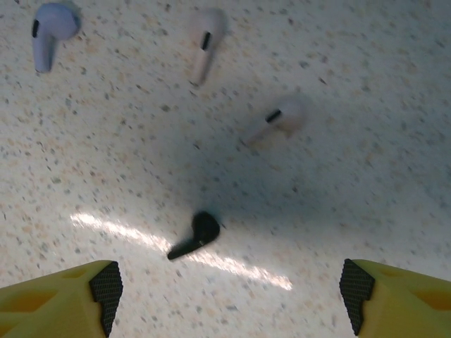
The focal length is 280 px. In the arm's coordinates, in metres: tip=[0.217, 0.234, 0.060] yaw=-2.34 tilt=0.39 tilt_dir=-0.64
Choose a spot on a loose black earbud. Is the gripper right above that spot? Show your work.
Loose black earbud: pixel (199, 235)
Where the gripper would land: (235, 232)
Gap right in the picture ≈ -0.017 m
Gap up in the picture ≈ 0.002 m
Picture right, in the arm's axes = (cos(yaw), sin(yaw)) = (cos(-2.34), sin(-2.34)) = (-0.696, -0.718)
Picture up, in the arm's axes = (-sin(yaw), cos(yaw)) = (0.718, -0.696)
Move = gap right × picture right + gap up × picture up = -0.017 × (-0.696, -0.718) + 0.002 × (0.718, -0.696) = (0.013, 0.011) m
Goal = tip + move = (0.217, 0.234) + (0.013, 0.011) = (0.230, 0.245) m
Length of the move = √(0.013² + 0.011²) = 0.017 m
Lined up (within 0.02 m)? 0.017 < 0.02, so yes
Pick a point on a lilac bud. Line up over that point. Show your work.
Lilac bud: pixel (50, 28)
Where the gripper would land: (235, 232)
Gap right in the picture ≈ -0.085 m
Gap up in the picture ≈ 0.100 m
Picture right, in the arm's axes = (cos(yaw), sin(yaw)) = (cos(-2.34), sin(-2.34)) = (-0.696, -0.718)
Picture up, in the arm's axes = (-sin(yaw), cos(yaw)) = (0.718, -0.696)
Move = gap right × picture right + gap up × picture up = -0.085 × (-0.696, -0.718) + 0.100 × (0.718, -0.696) = (0.131, -0.009) m
Goal = tip + move = (0.217, 0.234) + (0.131, -0.009) = (0.348, 0.225) m
Length of the move = √(0.131² + (-0.009)²) = 0.131 m
Already lined up (within 0.02 m)? 0.131 ≥ 0.02, so no
